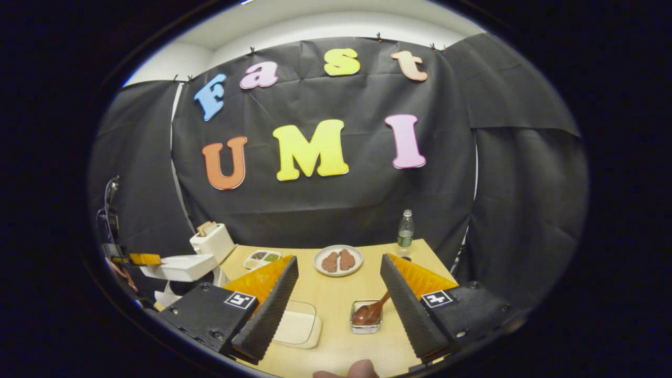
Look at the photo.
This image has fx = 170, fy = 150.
* **range delta the surface at (430, 189) minus the wooden spoon near (370, 311):** 19.1 inches
* **the surface at (298, 91)/the surface at (310, 292) closer to camera:** The surface at (310, 292)
* **the surface at (293, 141) depth estimate:** 30.8 inches
* **the surface at (314, 158) distance from lens:** 31.4 inches
